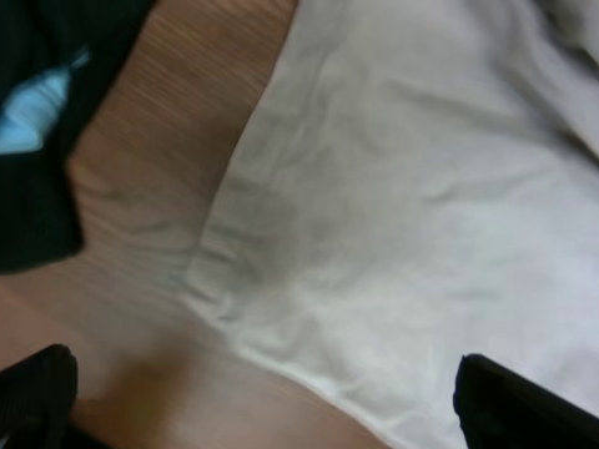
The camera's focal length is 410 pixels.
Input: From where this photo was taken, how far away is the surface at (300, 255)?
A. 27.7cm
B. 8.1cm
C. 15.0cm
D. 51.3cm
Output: A
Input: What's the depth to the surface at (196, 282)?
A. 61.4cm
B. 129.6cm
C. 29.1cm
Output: C
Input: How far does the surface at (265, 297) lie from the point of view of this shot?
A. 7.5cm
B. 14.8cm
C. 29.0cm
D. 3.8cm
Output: C
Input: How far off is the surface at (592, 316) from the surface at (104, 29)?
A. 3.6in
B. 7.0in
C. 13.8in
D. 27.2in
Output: C
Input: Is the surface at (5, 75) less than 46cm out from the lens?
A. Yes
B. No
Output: A
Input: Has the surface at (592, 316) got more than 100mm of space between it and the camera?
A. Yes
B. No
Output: A
